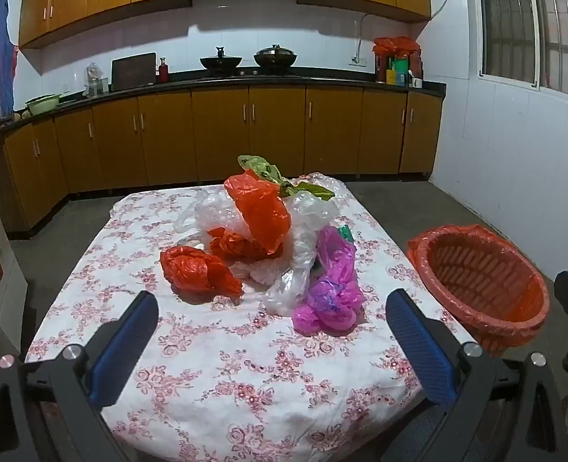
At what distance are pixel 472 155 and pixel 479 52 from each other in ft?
2.664

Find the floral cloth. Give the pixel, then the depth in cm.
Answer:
[231,373], 24.5 cm

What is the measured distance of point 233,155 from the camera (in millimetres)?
1792

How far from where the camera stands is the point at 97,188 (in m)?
1.706

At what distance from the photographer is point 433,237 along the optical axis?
0.461m

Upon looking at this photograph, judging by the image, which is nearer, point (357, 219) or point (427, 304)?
point (427, 304)

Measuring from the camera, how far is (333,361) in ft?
0.850

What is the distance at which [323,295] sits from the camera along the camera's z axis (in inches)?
11.45

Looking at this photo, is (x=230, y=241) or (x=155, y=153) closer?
(x=230, y=241)

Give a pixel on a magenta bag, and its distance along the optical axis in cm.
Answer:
(332, 292), 29.2 cm

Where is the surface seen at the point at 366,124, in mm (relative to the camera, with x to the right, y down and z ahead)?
(603, -760, 1813)

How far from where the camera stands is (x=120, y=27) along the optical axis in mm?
1532

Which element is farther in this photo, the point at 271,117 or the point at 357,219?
the point at 271,117

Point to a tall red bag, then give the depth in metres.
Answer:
[262,212], 0.326 metres

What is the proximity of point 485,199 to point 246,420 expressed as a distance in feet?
6.549

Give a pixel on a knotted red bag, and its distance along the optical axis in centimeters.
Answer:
(198, 270), 32.3 centimeters

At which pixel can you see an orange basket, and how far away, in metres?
(486, 283), 0.477 metres

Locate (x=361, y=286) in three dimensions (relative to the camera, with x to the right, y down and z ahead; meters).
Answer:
(0.106, 0.076, 0.362)

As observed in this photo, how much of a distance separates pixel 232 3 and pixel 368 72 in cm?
134.0

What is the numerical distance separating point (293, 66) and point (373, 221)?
201.2 cm

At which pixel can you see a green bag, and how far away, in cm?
(262, 167), 45.3 cm

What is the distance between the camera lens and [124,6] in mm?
1232

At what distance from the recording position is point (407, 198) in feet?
6.022
